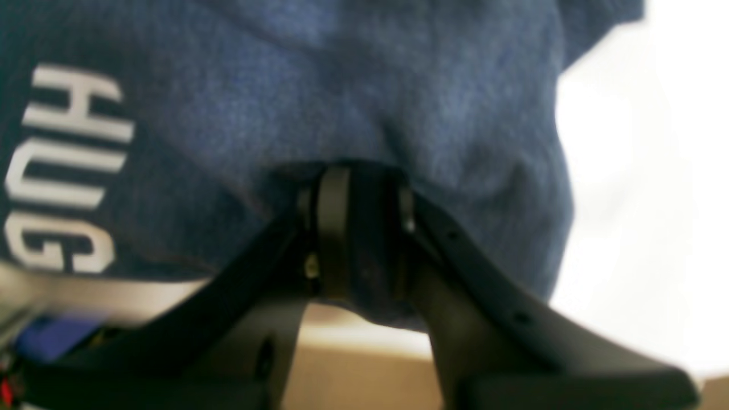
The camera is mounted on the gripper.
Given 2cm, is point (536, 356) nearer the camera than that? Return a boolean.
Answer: False
